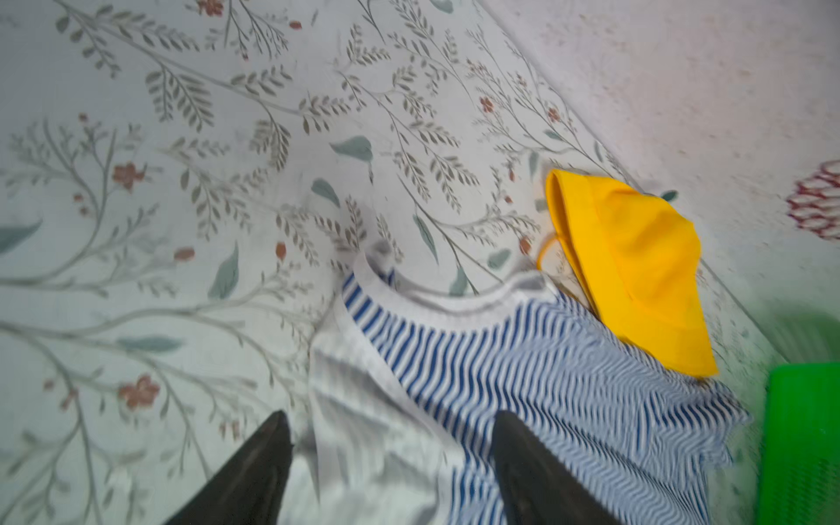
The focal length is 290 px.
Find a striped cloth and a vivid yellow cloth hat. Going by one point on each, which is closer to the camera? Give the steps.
Striped cloth: at (512, 348), depth ~ 25.1 cm
Vivid yellow cloth hat: at (631, 245), depth ~ 30.2 cm
Depths: 25.1 < 30.2
Closer: striped cloth
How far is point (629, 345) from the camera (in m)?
0.30
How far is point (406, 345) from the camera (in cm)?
21.1
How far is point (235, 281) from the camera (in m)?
0.17
